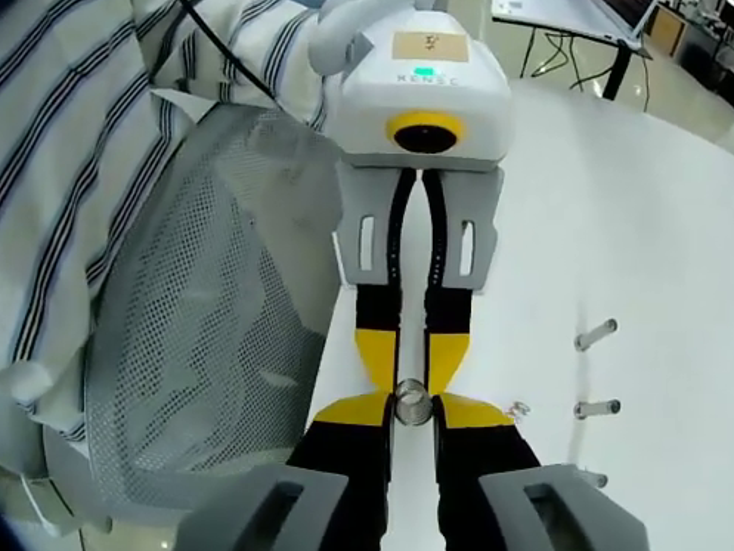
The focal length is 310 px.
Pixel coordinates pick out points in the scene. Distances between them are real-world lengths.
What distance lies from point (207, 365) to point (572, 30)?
2.115 ft

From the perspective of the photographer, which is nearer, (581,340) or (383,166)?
(383,166)

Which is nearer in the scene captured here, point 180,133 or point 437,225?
point 437,225

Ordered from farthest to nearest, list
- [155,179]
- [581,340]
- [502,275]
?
[502,275]
[581,340]
[155,179]

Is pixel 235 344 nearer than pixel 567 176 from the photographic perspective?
Yes

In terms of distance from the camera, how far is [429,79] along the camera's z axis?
7.9cm

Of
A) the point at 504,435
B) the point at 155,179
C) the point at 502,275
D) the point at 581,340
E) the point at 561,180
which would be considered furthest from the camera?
the point at 561,180

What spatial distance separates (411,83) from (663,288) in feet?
1.225

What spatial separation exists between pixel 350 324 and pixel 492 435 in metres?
0.220

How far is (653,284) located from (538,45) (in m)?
0.805

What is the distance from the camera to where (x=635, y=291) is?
248 mm

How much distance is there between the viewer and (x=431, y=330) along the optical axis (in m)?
0.149

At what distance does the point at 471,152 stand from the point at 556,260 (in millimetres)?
233

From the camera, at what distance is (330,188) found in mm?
340

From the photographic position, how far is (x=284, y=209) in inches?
11.85

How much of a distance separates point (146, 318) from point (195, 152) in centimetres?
13.6

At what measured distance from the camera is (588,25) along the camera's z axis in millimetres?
288

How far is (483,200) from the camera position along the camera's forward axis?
142mm

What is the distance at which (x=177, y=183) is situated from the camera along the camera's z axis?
0.210 m

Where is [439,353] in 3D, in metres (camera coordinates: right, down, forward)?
(0.035, 0.039, 0.149)

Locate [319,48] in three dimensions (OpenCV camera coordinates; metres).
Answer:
(-0.020, -0.083, 0.092)

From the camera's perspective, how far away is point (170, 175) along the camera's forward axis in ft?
0.661

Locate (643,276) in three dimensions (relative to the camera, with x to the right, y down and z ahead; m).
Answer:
(0.310, 0.007, 0.253)
